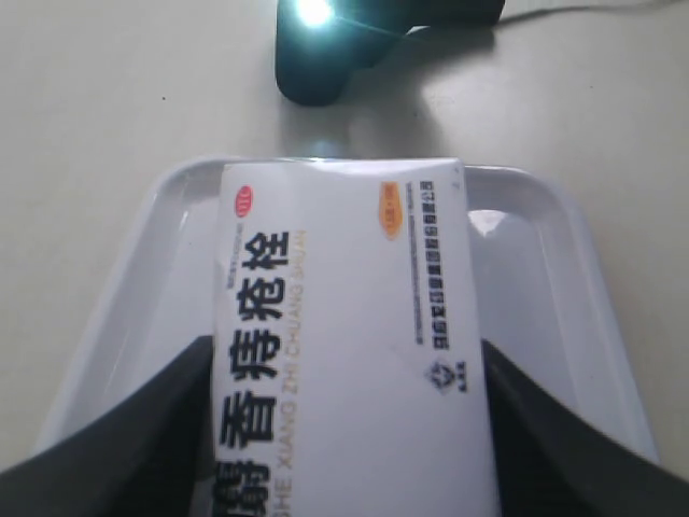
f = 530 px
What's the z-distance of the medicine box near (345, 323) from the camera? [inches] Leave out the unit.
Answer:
3.8
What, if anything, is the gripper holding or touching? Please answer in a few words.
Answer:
A white medicine box
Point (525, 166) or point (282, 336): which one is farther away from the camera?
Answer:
point (525, 166)
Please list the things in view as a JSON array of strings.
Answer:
["white medicine box", "pale tray", "dark object with a bright light", "dark gripper fingers", "pale surface"]
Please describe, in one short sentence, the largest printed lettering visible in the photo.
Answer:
The largest lettering consists of bold black Chinese characters.
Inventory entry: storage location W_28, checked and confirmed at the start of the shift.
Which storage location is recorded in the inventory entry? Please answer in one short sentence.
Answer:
The recorded storage location is W_28.
